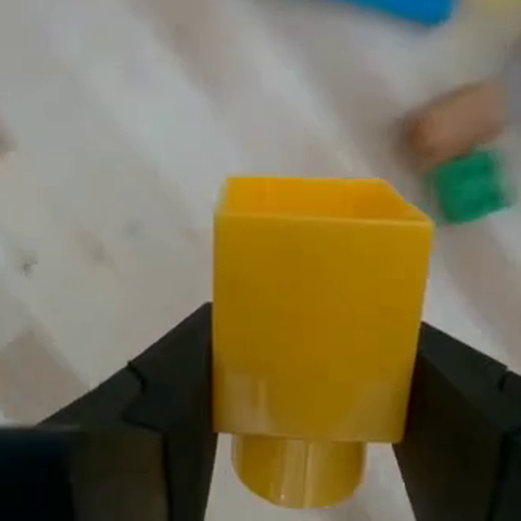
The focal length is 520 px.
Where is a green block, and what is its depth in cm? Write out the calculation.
Pixel: (466, 179)
Opposite edges: (459, 158), (482, 218)
Apparent size = sqrt((482 - 459)**2 + (218 - 158)**2) = 64 px
Actual size ~ 3.2 cm
Distance = focal length * actual size / apparent size = 520 * 3.2 / 64 = 26.0 cm
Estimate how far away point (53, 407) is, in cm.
25.7
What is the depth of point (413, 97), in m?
0.273
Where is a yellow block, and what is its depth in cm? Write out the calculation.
Pixel: (321, 239)
Opposite edges: (214, 340), (416, 344)
Apparent size = sqrt((416 - 214)**2 + (344 - 340)**2) = 202 px
Actual size ~ 3.1 cm
Distance = focal length * actual size / apparent size = 520 * 3.1 / 202 = 8.0 cm
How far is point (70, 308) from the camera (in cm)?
25.6
